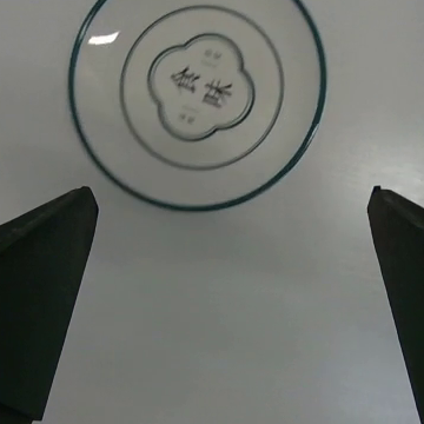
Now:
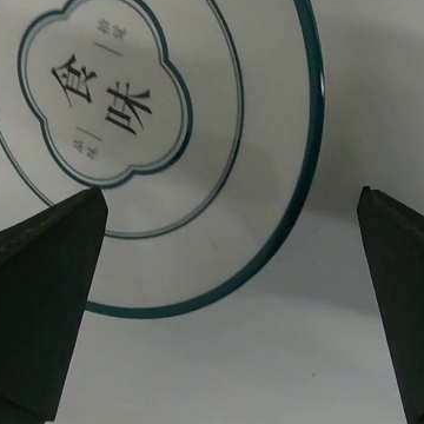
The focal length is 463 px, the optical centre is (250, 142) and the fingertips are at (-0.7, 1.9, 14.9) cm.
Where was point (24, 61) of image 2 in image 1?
[153, 71]
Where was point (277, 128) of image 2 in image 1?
[298, 103]
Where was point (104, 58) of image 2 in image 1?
[205, 68]
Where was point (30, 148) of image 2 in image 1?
[147, 121]
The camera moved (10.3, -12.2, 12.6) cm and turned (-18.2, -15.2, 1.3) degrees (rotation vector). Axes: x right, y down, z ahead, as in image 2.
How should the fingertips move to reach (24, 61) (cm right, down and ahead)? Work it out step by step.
In image 1: (153, 71)
Lens distortion: small
Corrected for the turn = (153, 71) rotated by (18.2, 15.2, -1.3) degrees = (271, -89)
Parallax in x = 271 − 24 = 247 px
Pixels from centre = 271 − 250 = 21 px
Depth = (focal length × move right − pixels from centre × move ahead) ÷ parallax = (463 × 10.3 − 21 × 12.6) ÷ 247 = (4768.9 − 264.6) ÷ 247 = 4504.3 ÷ 247 = 18.2 cm
Right of the camera = (x − centre x) × depth ÷ focal length = (24 − 250) × 18.2 ÷ 463 = -8.9 cm
Down from the camera = (y − centre y) × depth ÷ focal length = (61 − 142) × 18.2 ÷ 463 = -3.2 cm
From the fingertips = (right, down, depth) − fingertips = (-8.9, -3.2, 18.2) − (-0.7, 1.9, 14.9) = (-8.2, -5.1, 3.3) cm
Would the fingertips close on that exact spot? no
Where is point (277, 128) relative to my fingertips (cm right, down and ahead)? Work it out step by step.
In image 1: (298, 103)
Lens distortion: small
Corrected for the turn = (298, 103) rotated by (18.2, 15.2, -1.3) degrees = (437, -67)
Parallax in y = -67 − 128 = -195 px
Pixels from centre = -67 − 142 = -209 px
Depth = (focal length × move down − pixels from centre × move ahead) ÷ parallax = (463 × (-12.2) − (-209) × 12.6) ÷ (-195) = (-5648.6 − (-2633.4)) ÷ (-195) = -3015.2 ÷ (-195) = 15.5 cm
Right of the camera = (x − centre x) × depth ÷ focal length = (277 − 250) × 15.5 ÷ 463 = 0.9 cm
Down from the camera = (y − centre y) × depth ÷ focal length = (128 − 142) × 15.5 ÷ 463 = -0.5 cm
From the fingertips = (right, down, depth) − fingertips = (0.9, -0.5, 15.5) − (-0.7, 1.9, 14.9) = (1.6, -2.4, 0.6) cm
Would the fingertips close on that exact spot? no
